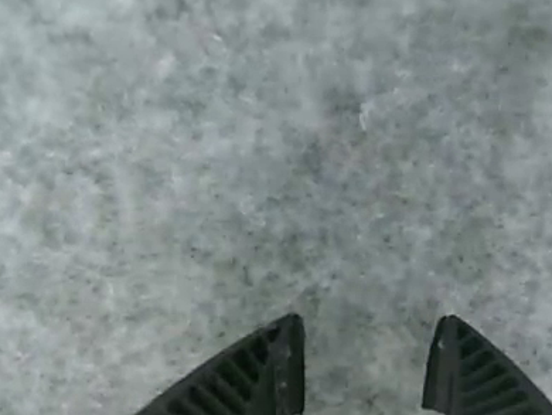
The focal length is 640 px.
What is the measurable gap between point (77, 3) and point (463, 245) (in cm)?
8.4

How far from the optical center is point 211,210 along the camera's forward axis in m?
0.124

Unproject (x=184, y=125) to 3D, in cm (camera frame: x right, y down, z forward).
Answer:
(-1.7, -1.5, 12.2)

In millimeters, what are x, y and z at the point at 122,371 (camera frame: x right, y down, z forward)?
(-30, 32, 129)

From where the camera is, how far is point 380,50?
0.119 meters

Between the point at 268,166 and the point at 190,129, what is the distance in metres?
0.016

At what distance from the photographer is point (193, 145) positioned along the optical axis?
0.123 metres

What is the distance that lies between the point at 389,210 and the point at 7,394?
0.083m

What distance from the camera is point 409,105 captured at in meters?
0.120

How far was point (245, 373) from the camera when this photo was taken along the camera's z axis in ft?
0.357

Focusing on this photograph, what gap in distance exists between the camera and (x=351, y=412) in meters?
0.128

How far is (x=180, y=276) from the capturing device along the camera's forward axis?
126mm

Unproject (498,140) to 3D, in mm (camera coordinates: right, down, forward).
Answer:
(43, -13, 120)

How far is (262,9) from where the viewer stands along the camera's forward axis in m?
0.119

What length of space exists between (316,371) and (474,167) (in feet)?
0.168

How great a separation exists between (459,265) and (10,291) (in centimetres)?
8.7

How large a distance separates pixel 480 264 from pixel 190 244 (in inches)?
2.25

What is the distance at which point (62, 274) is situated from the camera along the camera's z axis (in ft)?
0.417
